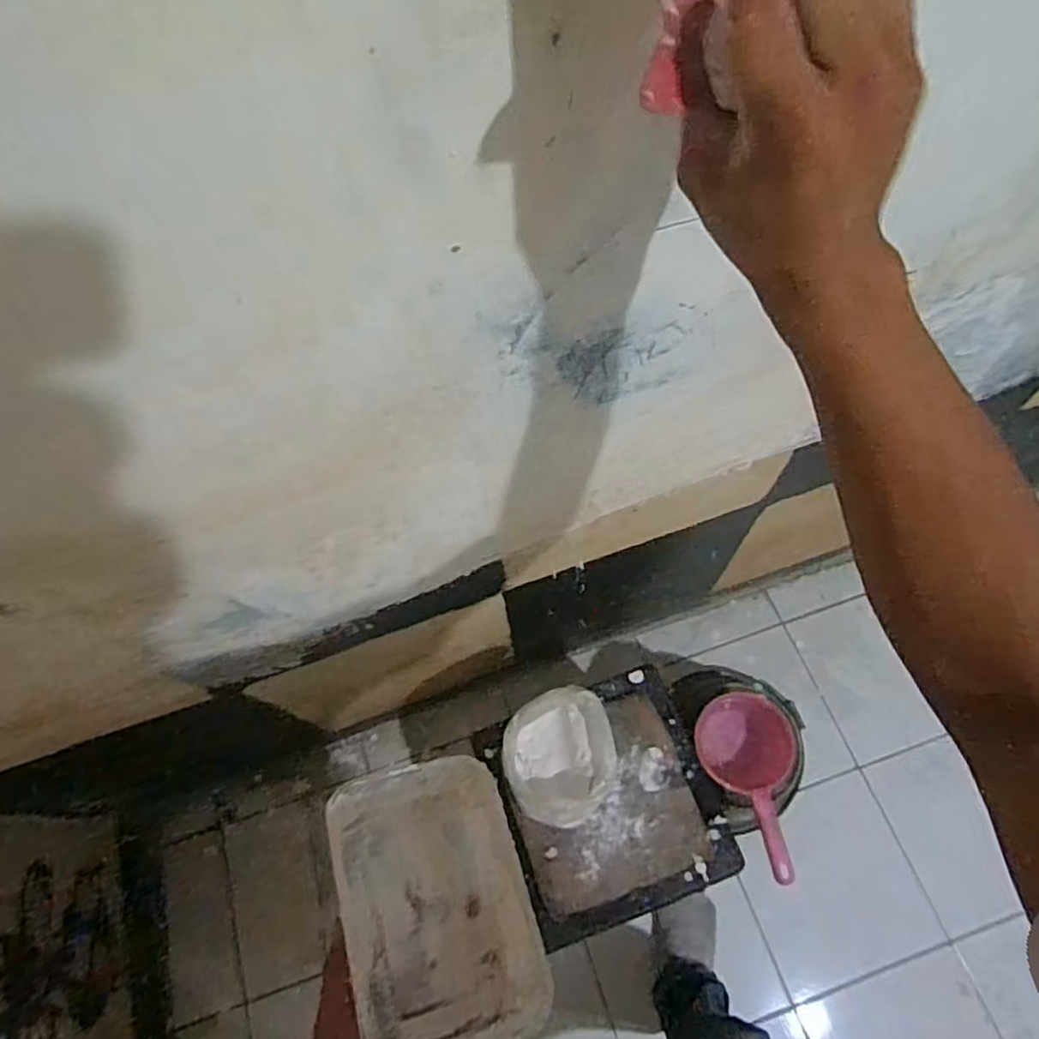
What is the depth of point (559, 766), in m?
0.87
